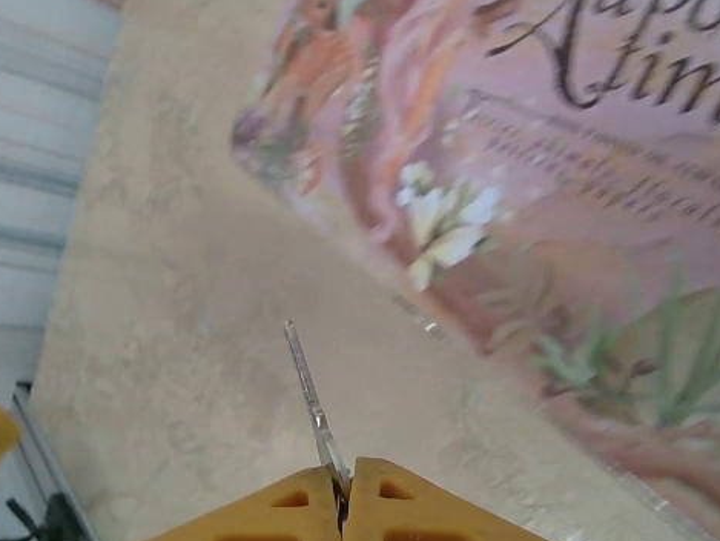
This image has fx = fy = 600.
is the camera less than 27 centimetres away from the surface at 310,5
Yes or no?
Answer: yes
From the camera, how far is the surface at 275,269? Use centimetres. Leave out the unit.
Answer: 35.6
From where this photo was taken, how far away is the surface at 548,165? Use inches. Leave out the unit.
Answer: 5.4
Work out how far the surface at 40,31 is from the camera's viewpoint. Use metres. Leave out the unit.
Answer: 0.638
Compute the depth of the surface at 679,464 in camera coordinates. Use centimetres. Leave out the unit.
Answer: 10.8
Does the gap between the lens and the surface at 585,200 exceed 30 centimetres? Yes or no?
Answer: no
